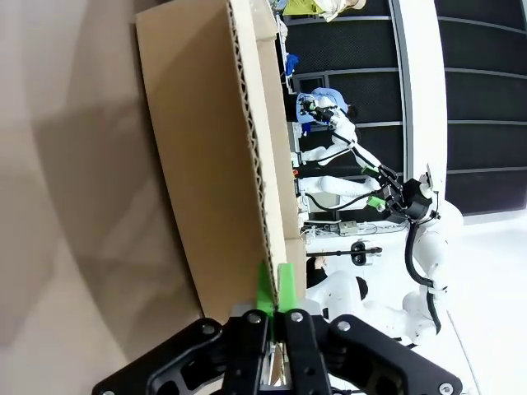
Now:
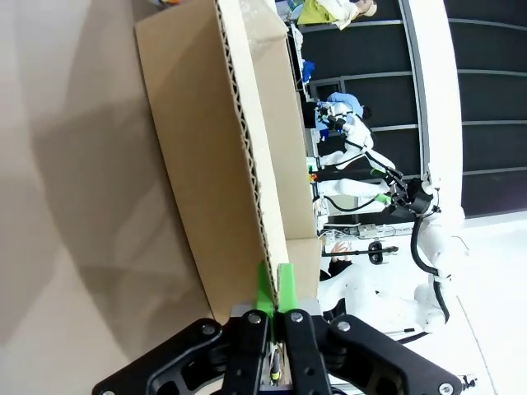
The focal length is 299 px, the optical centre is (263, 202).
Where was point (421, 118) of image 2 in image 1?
[406, 116]
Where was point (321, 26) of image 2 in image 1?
[307, 19]
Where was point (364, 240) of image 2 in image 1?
[345, 238]
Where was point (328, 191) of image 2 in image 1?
[309, 188]
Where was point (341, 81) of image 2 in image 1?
[325, 75]
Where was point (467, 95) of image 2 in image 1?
[453, 93]
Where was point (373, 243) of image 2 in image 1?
[356, 243]
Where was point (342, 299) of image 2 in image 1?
[326, 309]
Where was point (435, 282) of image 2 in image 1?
[428, 294]
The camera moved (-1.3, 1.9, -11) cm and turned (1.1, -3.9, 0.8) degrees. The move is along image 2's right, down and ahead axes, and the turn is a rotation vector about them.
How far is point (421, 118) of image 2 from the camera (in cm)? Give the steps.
In image 1: (406, 116)
Lens distortion: too large to triangulate
Estimated depth ≈ 421.9 cm
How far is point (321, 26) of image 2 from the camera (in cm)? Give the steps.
In image 1: (307, 19)
Lens distortion: too large to triangulate
Estimated depth ≈ 398.7 cm
